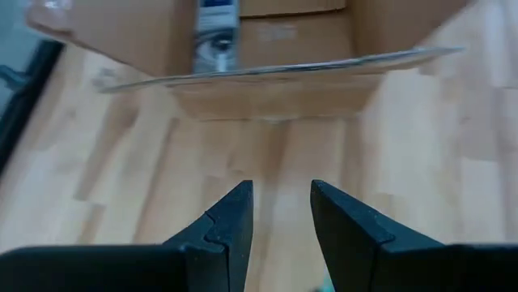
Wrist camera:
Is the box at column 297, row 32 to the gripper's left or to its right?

Looks like right.

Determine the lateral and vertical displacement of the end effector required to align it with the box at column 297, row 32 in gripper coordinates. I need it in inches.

The gripper should go 1.6 inches to the right and 3.3 inches up.

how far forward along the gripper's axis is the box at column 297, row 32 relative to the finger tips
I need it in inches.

About 12.1 inches, forward only.

